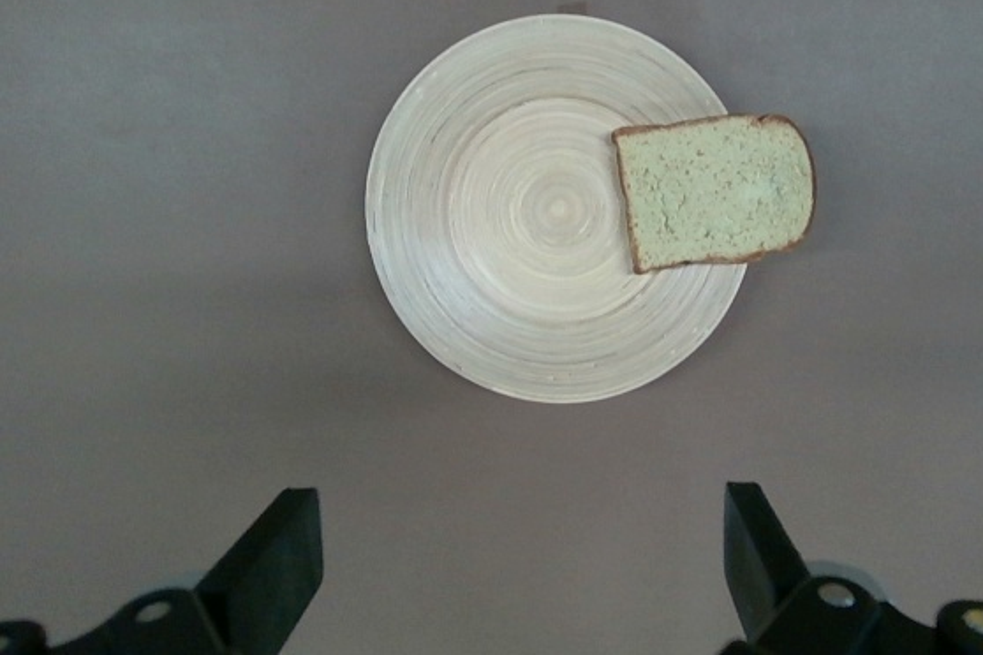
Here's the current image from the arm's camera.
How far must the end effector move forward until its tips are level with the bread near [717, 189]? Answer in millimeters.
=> about 355 millimeters
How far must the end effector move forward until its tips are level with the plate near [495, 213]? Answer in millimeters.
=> about 403 millimeters
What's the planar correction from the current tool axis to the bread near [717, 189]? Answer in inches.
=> 4.8 inches right, 2.7 inches up
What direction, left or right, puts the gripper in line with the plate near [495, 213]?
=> left
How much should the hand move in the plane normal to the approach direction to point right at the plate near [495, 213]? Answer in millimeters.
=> 51 millimeters left, 49 millimeters up
